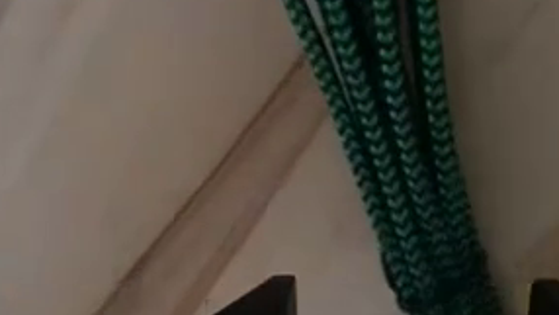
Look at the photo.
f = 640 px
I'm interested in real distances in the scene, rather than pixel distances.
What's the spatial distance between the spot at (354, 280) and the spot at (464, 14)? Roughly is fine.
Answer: 54mm
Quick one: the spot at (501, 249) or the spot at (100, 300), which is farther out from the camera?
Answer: the spot at (100, 300)
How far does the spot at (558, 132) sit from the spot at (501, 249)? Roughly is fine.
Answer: 23mm
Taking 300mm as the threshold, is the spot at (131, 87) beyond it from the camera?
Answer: nope
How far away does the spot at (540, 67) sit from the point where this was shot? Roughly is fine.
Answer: 101mm
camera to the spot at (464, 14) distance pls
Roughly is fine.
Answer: 104mm
